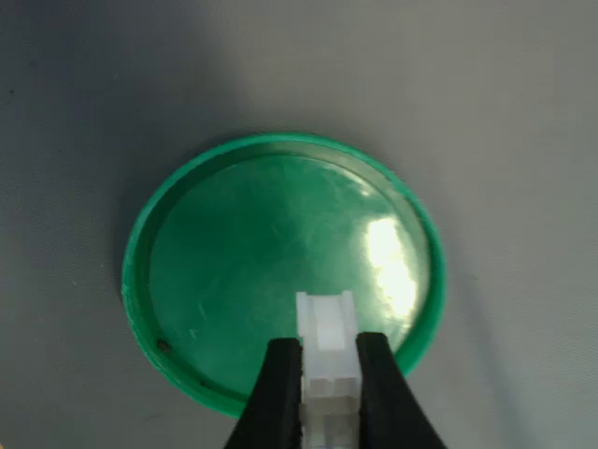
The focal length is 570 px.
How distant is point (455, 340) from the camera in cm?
17.1

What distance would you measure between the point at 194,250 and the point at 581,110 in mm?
108

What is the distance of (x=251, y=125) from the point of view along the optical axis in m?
0.145

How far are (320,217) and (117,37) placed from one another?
67 millimetres

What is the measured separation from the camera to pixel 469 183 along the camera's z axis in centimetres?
15.3

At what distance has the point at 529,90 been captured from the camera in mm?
145

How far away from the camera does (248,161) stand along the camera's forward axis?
0.476 ft

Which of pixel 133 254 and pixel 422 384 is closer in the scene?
pixel 133 254

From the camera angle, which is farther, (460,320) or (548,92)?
(460,320)

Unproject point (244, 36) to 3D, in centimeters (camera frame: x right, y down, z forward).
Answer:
(-1.3, -4.5, 13.7)

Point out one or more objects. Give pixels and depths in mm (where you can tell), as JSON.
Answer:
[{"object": "white terminal", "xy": [327, 349]}, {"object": "green lid", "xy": [279, 267], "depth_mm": 156}]

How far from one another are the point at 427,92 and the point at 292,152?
0.122 feet

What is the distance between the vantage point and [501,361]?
6.87 inches

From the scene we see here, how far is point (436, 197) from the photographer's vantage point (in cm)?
15.4

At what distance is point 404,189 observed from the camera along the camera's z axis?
148 mm

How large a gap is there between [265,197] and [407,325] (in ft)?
0.187

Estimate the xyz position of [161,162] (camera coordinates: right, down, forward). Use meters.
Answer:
(-0.036, -0.016, 0.147)
